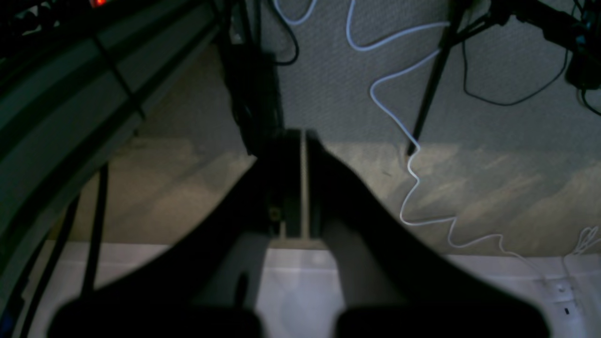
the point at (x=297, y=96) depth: 53.7 cm
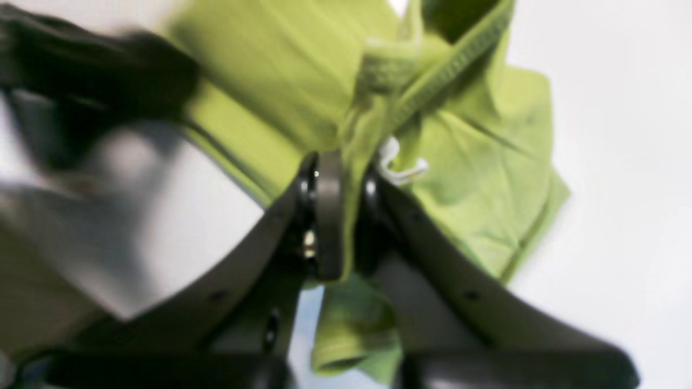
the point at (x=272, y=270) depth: 6.7 cm
